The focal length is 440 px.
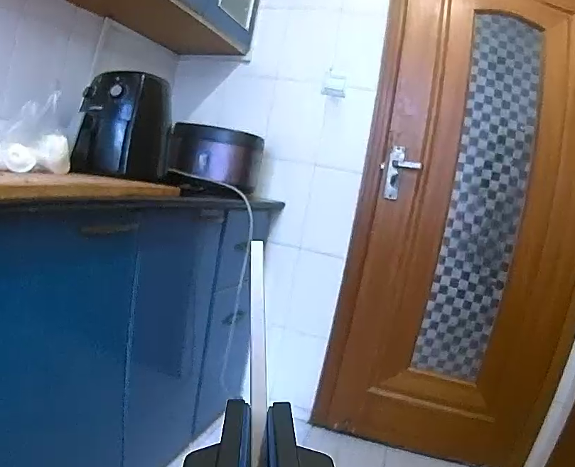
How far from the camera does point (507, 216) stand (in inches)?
52.53

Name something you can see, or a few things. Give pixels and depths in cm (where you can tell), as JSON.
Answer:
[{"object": "white chopstick", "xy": [257, 340]}, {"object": "wooden door", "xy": [470, 211], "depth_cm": 136.5}]

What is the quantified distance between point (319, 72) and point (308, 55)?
8.1cm

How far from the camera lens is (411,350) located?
1.430m

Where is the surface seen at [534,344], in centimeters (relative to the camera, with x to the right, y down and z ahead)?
(85.9, 35.1, 131.2)

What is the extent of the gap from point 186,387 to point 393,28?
1345 millimetres

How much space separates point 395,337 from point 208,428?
71.3 cm

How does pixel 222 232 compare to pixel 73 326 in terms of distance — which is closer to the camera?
pixel 73 326

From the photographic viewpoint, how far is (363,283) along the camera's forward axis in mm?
1463

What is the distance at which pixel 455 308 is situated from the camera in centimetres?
139.4

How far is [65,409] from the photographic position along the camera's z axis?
2.197ft

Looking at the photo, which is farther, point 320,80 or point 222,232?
point 320,80

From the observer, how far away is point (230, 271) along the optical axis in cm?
129.0

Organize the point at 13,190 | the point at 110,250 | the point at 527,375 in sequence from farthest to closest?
the point at 527,375 > the point at 110,250 > the point at 13,190

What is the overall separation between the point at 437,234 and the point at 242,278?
2.145ft

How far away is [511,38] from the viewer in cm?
128.7

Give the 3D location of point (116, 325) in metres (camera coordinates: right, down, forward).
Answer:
(-0.333, 0.174, 0.798)

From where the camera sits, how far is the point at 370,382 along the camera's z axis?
147.1cm
